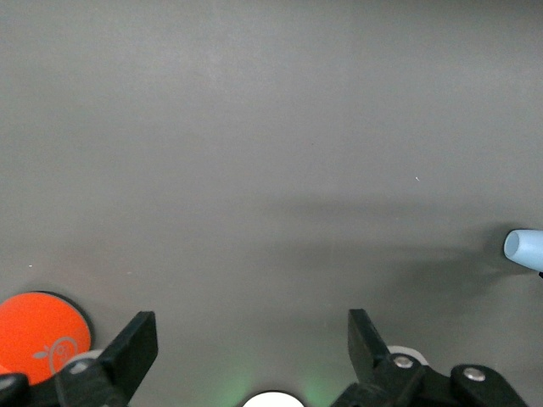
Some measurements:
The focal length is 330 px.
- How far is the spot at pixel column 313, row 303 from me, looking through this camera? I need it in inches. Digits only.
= 24.6
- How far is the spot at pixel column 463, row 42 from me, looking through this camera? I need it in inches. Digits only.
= 19.8
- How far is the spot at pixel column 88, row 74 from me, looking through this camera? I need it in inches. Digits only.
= 20.4
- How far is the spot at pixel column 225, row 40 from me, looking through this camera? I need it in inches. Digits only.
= 19.8
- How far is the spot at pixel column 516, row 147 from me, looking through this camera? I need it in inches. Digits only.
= 21.5
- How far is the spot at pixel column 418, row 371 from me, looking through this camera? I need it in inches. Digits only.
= 4.0
